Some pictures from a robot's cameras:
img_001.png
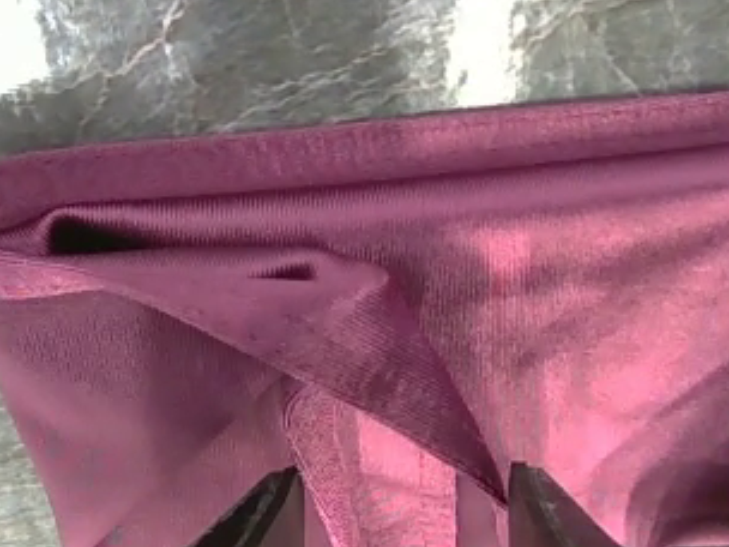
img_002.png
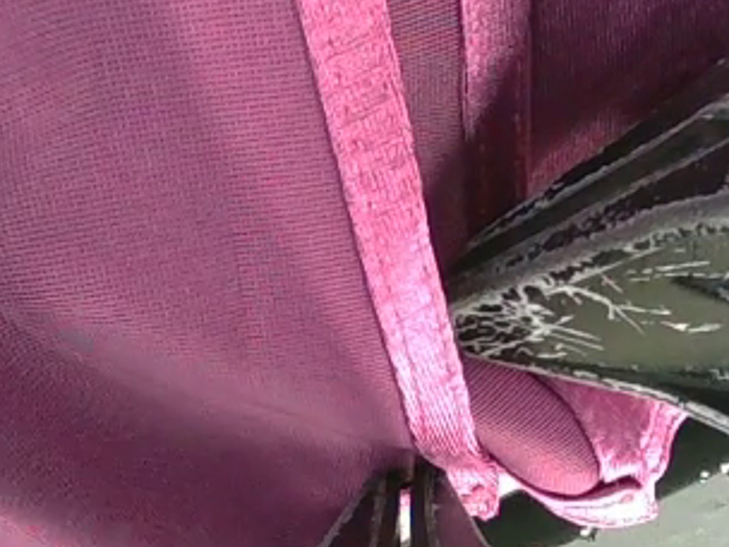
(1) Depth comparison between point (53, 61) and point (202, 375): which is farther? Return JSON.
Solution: {"answer": "point (202, 375)"}
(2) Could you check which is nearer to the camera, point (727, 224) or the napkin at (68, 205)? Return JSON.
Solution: {"answer": "point (727, 224)"}
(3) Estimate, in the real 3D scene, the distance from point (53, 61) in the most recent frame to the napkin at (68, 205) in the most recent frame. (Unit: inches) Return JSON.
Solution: {"answer_in": 0.6}
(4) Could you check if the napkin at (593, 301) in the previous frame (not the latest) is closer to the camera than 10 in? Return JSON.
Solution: {"answer": true}
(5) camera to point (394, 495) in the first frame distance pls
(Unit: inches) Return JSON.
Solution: {"answer_in": 7.0}
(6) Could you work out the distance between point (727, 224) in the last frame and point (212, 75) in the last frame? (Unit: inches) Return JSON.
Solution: {"answer_in": 2.2}
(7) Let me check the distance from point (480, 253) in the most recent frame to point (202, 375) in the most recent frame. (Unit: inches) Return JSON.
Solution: {"answer_in": 1.6}
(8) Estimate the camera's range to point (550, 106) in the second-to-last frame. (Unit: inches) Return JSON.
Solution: {"answer_in": 5.8}
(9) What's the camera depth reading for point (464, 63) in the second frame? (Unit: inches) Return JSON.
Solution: {"answer_in": 4.3}
